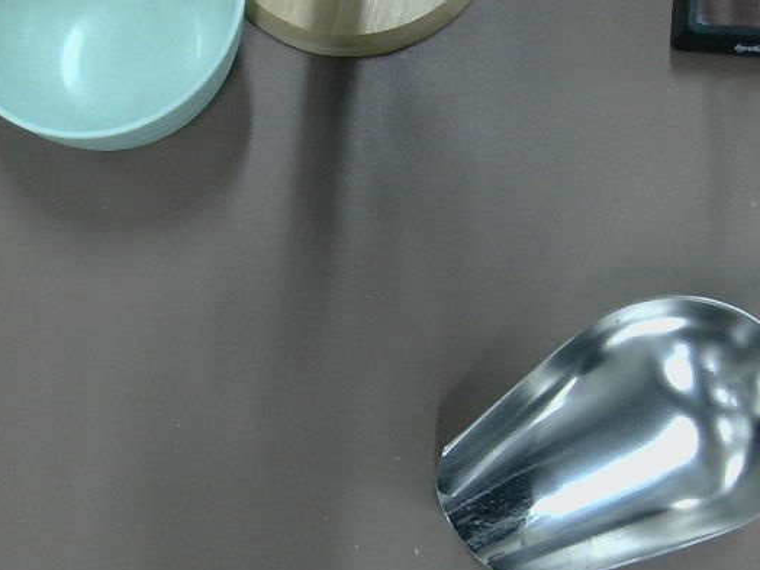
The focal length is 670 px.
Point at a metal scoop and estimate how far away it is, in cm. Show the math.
Location: (617, 457)
Edge pixels: (574, 337), (647, 557)
Apparent span = √((647 - 574)² + (557 - 337)²) = 232 px
Actual span ≈ 9.8 cm
Depth = focal length × actual span / apparent span = 670 × 9.8 / 232 = 28.3 cm
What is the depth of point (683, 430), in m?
0.282
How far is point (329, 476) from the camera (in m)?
0.316
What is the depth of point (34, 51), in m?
0.334
